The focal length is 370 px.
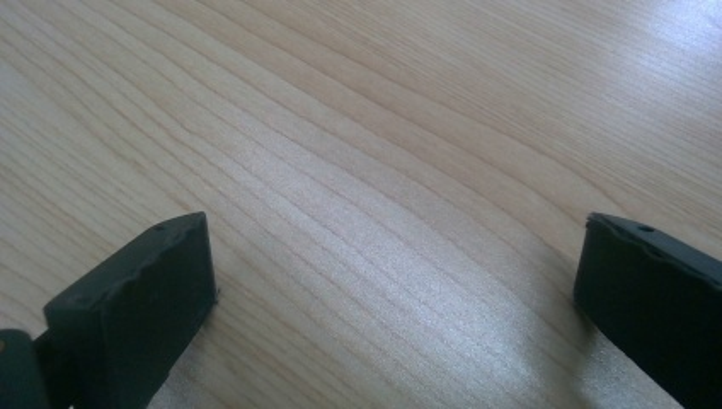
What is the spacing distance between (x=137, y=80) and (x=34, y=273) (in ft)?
0.229

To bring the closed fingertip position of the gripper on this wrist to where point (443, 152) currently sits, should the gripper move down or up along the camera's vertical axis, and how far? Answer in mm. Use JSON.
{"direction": "up", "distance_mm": 23}

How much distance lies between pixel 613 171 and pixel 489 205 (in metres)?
0.042

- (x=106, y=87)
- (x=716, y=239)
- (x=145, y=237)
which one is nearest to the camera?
(x=145, y=237)

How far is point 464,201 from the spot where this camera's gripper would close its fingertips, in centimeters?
2.3

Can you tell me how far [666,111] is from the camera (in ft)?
0.405

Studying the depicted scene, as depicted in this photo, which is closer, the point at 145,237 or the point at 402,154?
the point at 145,237

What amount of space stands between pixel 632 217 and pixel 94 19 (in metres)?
0.202

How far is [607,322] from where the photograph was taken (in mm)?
77

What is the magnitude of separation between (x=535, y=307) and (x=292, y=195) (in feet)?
0.242

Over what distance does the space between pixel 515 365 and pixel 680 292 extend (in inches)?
1.61

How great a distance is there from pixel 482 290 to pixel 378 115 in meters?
0.064

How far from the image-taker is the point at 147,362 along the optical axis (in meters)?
0.062

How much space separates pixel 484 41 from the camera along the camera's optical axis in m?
0.138

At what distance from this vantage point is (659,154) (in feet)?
0.381

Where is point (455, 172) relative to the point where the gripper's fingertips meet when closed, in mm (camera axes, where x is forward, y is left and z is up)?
(1, -20, 16)

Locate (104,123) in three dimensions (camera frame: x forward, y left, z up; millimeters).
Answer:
(122, 85, 27)

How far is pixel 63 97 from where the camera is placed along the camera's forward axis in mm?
126

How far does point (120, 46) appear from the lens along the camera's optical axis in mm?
137

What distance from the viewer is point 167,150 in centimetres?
11.7

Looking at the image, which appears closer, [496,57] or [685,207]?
[685,207]

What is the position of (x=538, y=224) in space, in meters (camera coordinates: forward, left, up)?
(0.106, -0.051, -0.006)

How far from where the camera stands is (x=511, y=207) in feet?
0.356

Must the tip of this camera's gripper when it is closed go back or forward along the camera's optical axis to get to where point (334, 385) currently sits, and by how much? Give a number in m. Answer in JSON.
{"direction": "back", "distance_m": 0.024}

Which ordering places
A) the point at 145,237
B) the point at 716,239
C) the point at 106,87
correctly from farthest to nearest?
1. the point at 106,87
2. the point at 716,239
3. the point at 145,237

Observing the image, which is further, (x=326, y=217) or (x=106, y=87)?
(x=106, y=87)

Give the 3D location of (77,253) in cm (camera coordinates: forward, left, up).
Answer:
(10.2, 7.9, -1.4)
